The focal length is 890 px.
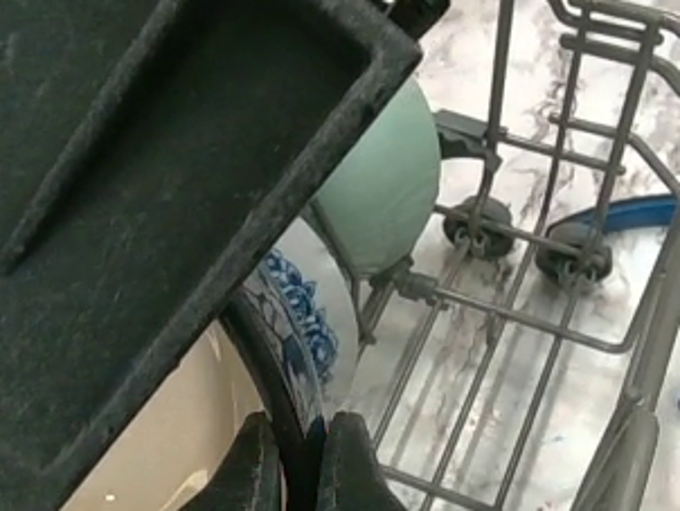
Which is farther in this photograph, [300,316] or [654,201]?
[654,201]

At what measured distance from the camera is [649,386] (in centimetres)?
23.1

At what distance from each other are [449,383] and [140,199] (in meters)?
0.32

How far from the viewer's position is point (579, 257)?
401 mm

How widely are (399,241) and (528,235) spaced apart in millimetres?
78

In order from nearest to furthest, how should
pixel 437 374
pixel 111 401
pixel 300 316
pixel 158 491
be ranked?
pixel 111 401 → pixel 158 491 → pixel 300 316 → pixel 437 374

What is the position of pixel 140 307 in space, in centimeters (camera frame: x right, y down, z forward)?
(-2.4, 0.6, 10.5)

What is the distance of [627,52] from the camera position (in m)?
0.33

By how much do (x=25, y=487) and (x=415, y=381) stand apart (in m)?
0.31

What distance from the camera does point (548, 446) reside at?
38.7 centimetres

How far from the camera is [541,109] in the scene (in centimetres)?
50.5

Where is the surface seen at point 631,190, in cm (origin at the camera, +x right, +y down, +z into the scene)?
(15.4, -3.4, 46.7)

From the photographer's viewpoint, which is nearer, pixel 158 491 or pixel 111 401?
pixel 111 401

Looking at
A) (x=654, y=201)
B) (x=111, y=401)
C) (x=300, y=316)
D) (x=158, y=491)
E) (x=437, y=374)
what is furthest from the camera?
(x=654, y=201)

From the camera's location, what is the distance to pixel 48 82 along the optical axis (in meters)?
0.10

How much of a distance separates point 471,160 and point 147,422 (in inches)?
13.80

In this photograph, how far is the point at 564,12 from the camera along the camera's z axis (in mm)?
329

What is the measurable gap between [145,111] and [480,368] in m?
0.33

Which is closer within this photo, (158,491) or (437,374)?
(158,491)

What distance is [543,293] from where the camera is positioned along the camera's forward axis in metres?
0.43

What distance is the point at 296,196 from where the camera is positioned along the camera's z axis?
9.8cm

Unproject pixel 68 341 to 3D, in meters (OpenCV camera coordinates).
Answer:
(-0.033, 0.010, 0.107)

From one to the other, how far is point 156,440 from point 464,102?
0.38 m
